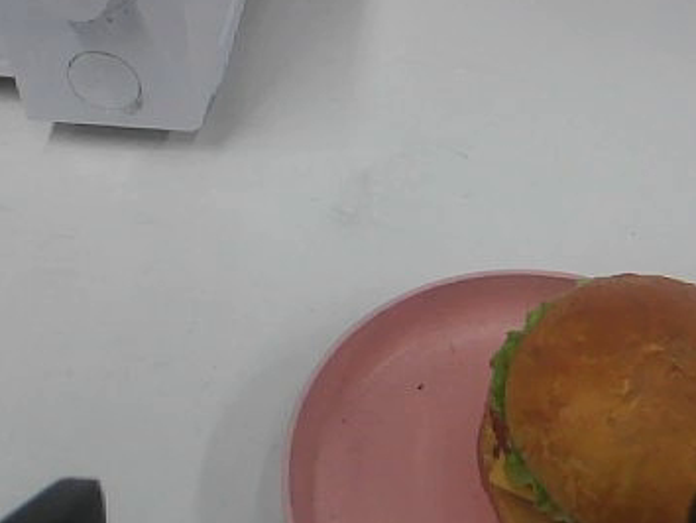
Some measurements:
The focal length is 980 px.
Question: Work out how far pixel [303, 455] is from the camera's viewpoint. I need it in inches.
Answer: I'd estimate 15 inches.

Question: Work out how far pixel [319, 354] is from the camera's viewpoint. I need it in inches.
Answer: I'd estimate 17 inches.

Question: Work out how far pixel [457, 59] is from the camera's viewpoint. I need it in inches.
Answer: I'd estimate 24 inches.

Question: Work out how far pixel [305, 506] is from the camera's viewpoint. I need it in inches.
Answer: I'd estimate 15 inches.

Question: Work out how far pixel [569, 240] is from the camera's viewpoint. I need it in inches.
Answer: I'd estimate 19 inches.

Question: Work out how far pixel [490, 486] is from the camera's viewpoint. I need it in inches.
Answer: I'd estimate 14 inches.

